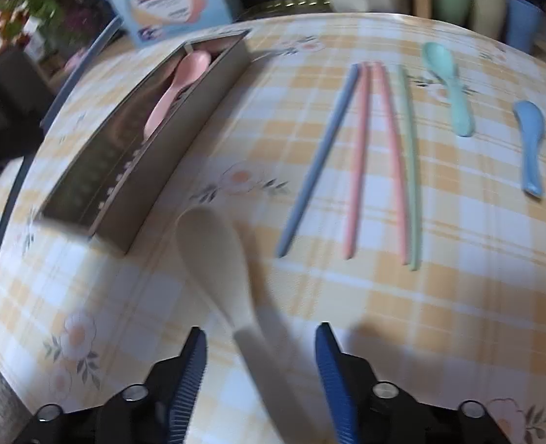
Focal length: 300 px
Is point (388, 327) or is point (119, 226) the farther one from the camera?
Point (119, 226).
How far does point (172, 422) lie from the point of view of this shot? Measure in cm. Round it. Don't use digits.
Six centimetres.
Which is nearer in depth, point (352, 10) or point (55, 275)?
Point (55, 275).
If I'm looking through this camera, how far away is point (237, 76)? Measure in cm. Round it. Don't use digits.
Thirty centimetres.
How much distance separates the camera from point (446, 166)? Measure in cm. Round it. Don't use digits.
Nineteen centimetres.
Can you estimate how far point (172, 422) is from point (388, 327)? Measure in cm. Round it. Don't use digits.
Eleven centimetres.
Distance between point (352, 10) and point (237, 76) please
Measure in cm. Round it. Don't use digits.
Twenty-five centimetres.
